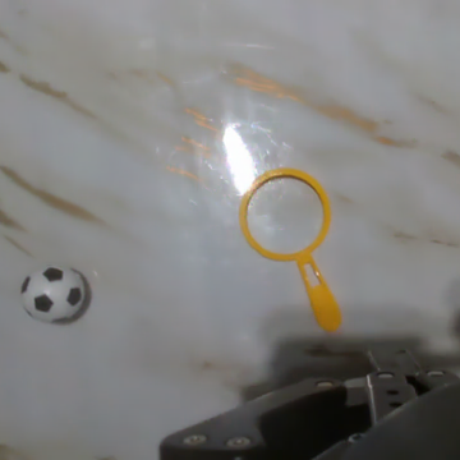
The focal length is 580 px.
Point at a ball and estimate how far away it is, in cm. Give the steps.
Location: (54, 288)
Opposite edges: (54, 267), (54, 322)
Apparent span = 322 - 267 = 55 px
True span ≈ 3.2 cm
Distance from the camera = focal length × true span / apparent span = 580 × 3.2 / 55 = 33.7 cm
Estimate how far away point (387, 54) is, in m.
0.385
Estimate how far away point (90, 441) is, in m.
0.368
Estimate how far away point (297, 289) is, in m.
0.378
